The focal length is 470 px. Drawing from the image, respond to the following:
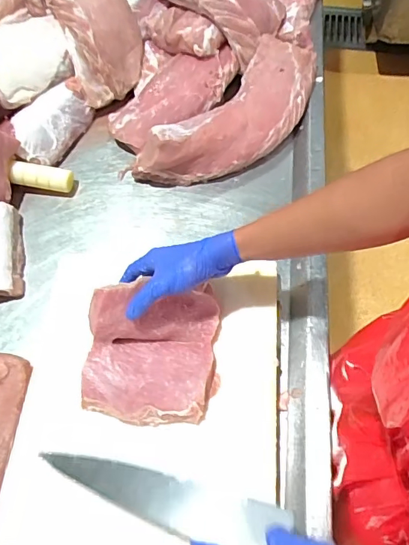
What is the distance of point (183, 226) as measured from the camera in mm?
710

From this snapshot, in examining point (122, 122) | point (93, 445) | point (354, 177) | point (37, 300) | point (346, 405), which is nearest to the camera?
point (354, 177)

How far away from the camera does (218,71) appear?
30.93 inches

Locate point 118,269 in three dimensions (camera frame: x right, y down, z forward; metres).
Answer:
(-0.127, -0.005, 0.701)

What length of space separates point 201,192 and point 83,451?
40.3cm

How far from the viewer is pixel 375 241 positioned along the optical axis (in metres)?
0.462

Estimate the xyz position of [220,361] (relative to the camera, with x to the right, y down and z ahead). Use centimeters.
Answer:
(2.0, 11.0, 59.2)

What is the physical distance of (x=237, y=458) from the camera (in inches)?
21.05

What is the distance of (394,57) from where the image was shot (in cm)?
181.6

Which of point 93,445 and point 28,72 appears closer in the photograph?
point 93,445

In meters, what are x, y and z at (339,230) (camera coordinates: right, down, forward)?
(0.134, -0.042, 0.457)

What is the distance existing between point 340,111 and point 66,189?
1329 millimetres

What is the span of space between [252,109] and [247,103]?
17mm

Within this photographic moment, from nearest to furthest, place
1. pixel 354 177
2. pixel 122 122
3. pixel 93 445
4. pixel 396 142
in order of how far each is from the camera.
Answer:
pixel 354 177
pixel 93 445
pixel 122 122
pixel 396 142

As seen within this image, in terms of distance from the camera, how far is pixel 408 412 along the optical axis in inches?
12.64

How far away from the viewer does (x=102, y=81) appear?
79.5cm

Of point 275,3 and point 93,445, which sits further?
point 275,3

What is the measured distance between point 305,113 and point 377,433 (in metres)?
0.535

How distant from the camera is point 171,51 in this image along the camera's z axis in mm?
802

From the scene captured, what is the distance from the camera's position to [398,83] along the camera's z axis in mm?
1789

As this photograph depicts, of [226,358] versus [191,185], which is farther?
[191,185]

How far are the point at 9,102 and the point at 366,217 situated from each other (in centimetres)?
61.9

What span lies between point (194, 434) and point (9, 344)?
280 millimetres
